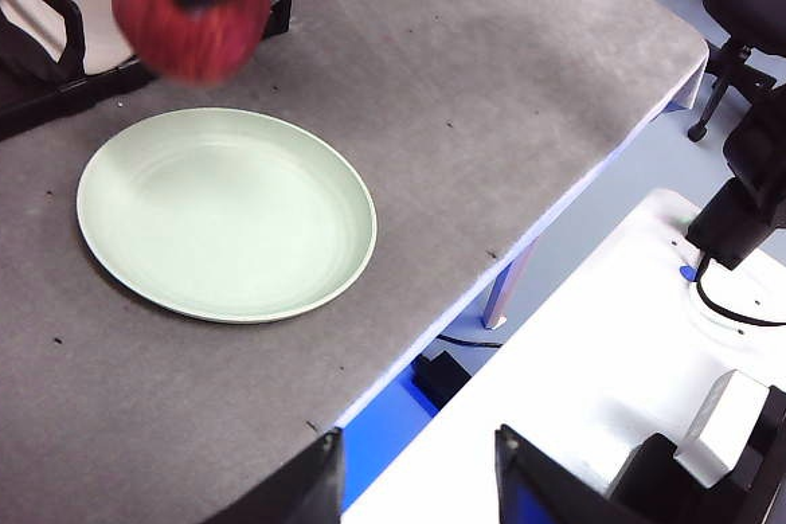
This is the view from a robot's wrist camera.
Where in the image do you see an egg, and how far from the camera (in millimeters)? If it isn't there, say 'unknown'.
unknown
Which horizontal and vertical shift centers the end effector on the apple at x=194, y=35? If it isn't there, say 'unknown'.
121 mm to the left and 101 mm up, roughly.
